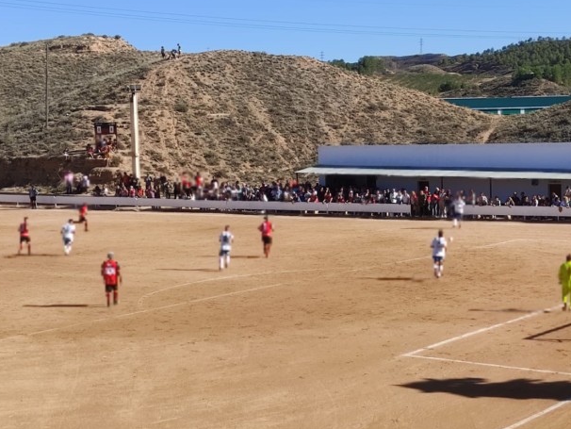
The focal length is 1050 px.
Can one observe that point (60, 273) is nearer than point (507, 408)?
No

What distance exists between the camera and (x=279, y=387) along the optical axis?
18.7 m

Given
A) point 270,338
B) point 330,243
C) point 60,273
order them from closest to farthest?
point 270,338
point 60,273
point 330,243

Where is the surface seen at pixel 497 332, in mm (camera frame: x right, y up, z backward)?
(4822, -2675, -23814)

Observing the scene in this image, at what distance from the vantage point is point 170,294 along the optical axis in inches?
1179

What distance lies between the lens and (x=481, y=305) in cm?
2750

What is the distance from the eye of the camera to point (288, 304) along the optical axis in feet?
91.4

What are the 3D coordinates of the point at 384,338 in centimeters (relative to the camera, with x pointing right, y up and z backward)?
(221, -275, -2331)

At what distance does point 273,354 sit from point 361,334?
2909 mm

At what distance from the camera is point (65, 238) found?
130 ft

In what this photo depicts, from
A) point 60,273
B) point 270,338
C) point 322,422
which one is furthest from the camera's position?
point 60,273

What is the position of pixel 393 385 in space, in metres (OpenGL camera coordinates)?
(1.94, -3.07, -18.83)

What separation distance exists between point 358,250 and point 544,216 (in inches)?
653

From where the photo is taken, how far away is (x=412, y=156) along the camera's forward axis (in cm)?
6555

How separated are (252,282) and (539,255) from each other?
38.9 ft

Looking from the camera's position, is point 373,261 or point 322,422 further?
point 373,261

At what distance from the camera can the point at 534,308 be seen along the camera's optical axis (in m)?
27.0

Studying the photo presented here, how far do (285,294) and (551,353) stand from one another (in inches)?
384

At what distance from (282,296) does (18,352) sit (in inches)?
352

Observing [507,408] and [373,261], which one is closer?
[507,408]

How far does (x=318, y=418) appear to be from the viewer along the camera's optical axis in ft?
54.4

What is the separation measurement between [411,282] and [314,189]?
1399 inches

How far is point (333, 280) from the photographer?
106 feet
